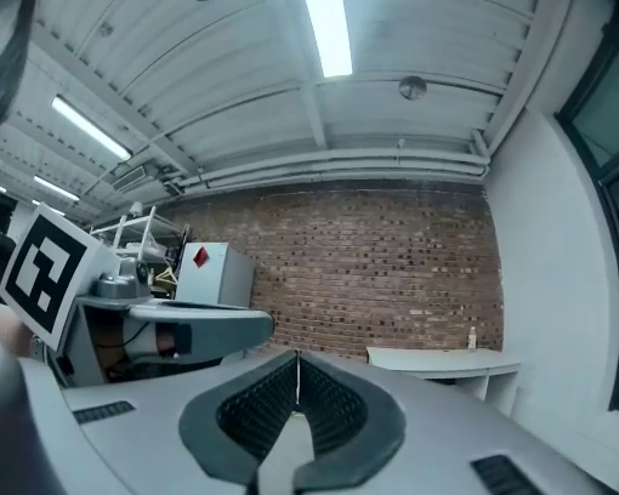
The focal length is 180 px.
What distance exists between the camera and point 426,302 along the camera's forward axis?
152.7 centimetres

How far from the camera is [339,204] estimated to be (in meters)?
2.047

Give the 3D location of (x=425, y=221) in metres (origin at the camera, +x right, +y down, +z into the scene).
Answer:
(1.227, -0.292, 1.772)

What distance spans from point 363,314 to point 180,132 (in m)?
3.004

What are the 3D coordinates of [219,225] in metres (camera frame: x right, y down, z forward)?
(-1.240, -0.324, 2.353)

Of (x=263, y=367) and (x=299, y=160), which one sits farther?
(x=299, y=160)

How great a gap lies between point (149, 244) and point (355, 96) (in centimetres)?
288.0

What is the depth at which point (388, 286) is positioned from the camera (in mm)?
1656

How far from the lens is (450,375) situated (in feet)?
2.874

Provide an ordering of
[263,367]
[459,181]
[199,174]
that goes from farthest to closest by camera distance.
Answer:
[199,174] > [459,181] > [263,367]

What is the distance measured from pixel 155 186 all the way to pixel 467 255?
14.150 ft

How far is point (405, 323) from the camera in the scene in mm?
1514

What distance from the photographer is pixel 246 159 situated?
2.308 meters

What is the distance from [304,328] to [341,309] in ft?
1.366

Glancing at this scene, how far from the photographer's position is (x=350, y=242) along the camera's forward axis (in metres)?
1.881

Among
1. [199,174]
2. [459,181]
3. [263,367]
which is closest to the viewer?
[263,367]

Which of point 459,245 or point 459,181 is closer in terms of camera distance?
point 459,245

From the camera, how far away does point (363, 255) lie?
1.808 metres

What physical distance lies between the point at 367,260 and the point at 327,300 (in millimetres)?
565

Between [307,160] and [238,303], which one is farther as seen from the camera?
[307,160]

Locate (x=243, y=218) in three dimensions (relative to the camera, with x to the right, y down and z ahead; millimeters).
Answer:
(-855, -379, 2283)

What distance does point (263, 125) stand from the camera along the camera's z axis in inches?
72.69

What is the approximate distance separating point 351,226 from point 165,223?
2.387m
